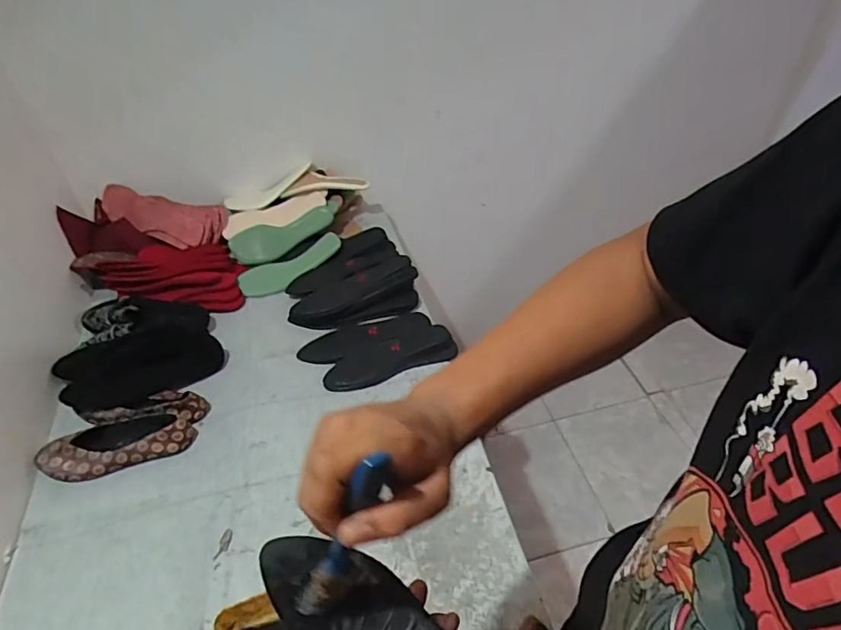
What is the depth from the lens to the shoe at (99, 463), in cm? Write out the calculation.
Edge pixels: (38, 469), (191, 424)
Real span across the line of sight ~ 25.2 cm
Apparent span = sqrt((191 - 38)**2 + (469 - 424)**2) = 159 px
Focal length ~ 520 px
Depth = focal length * real span / apparent span = 520 * 25.2 / 159 = 82.4 cm
